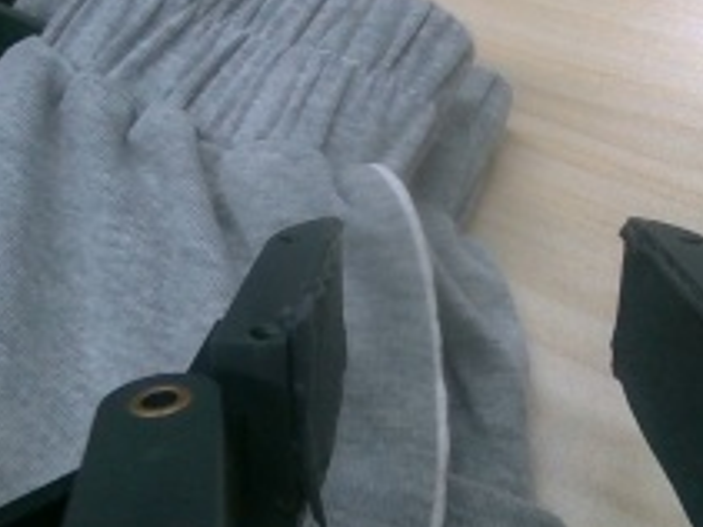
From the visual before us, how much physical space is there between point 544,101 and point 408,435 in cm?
10.4

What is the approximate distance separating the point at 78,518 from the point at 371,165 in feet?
0.330

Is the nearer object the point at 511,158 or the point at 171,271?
the point at 171,271

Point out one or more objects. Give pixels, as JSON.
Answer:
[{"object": "thin white cord", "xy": [438, 375]}]

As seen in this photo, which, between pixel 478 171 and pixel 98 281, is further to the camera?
pixel 478 171

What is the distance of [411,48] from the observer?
0.531ft

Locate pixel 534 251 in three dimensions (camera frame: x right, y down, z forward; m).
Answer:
(0.042, -0.003, 0.160)

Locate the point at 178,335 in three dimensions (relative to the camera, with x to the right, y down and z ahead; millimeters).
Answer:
(-29, 12, 129)

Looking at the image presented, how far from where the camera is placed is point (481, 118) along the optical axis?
0.170m

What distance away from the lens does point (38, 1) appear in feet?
0.623

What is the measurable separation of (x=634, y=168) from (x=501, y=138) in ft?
0.107

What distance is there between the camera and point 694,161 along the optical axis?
0.163 meters

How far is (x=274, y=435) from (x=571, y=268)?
10.2cm

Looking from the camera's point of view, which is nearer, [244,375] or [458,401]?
[244,375]

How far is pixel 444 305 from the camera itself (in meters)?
0.142

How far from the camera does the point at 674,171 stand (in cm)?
16.2

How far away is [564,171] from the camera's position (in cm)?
16.9

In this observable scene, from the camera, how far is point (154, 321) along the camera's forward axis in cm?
13.1
